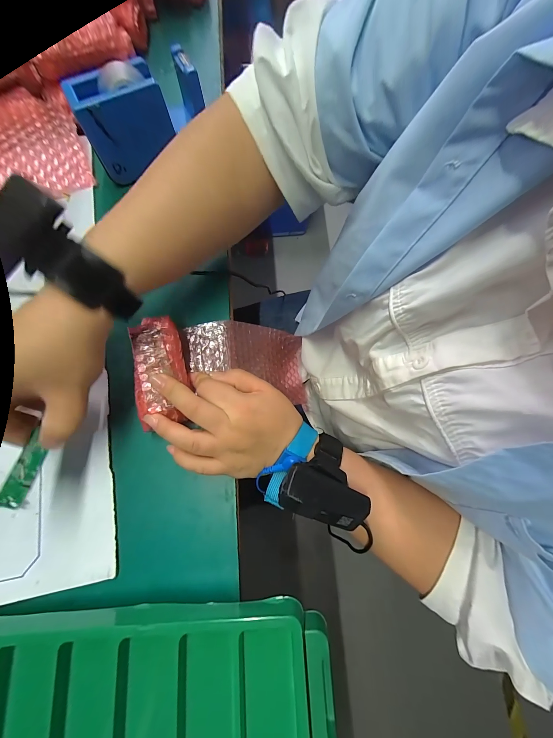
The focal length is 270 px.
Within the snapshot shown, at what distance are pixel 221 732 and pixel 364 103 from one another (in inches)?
18.80

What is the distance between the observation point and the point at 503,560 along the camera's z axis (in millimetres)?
201

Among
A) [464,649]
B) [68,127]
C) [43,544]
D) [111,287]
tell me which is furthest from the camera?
[68,127]

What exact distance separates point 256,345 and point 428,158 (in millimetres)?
214

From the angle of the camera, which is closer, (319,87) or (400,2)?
(400,2)

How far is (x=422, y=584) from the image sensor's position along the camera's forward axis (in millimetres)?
226

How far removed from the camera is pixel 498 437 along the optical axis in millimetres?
153

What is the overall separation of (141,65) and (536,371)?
1.452 feet

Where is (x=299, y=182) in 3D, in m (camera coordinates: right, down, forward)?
(0.020, -0.158, 0.228)

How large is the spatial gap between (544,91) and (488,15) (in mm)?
47

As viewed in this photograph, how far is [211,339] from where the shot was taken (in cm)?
27.7

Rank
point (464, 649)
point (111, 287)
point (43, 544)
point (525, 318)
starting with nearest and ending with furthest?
point (525, 318) < point (111, 287) < point (464, 649) < point (43, 544)

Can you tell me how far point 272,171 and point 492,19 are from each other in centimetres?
14.1

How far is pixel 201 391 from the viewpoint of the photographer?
232mm

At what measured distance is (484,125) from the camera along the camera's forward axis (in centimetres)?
13.6

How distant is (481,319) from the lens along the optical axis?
172 millimetres

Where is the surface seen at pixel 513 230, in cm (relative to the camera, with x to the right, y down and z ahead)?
(12.7, -7.4, 14.4)

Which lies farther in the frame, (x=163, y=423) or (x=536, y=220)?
(x=163, y=423)

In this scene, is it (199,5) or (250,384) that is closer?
(250,384)

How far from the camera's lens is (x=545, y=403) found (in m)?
0.136

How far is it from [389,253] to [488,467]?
14.7 centimetres

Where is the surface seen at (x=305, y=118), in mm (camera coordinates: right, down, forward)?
(22, -184, 197)

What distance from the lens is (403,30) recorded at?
0.487ft
